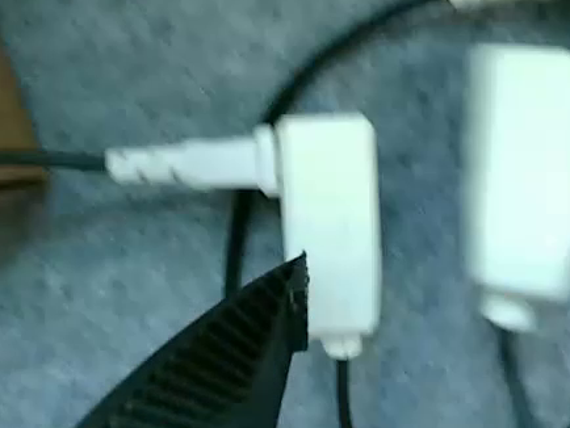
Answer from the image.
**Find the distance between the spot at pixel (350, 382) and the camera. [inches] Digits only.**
6.3

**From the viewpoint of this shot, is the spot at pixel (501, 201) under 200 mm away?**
Yes

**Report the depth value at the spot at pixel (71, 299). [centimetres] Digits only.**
18.3

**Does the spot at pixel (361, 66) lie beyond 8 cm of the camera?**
Yes

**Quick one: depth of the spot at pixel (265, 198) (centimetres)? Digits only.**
16.0

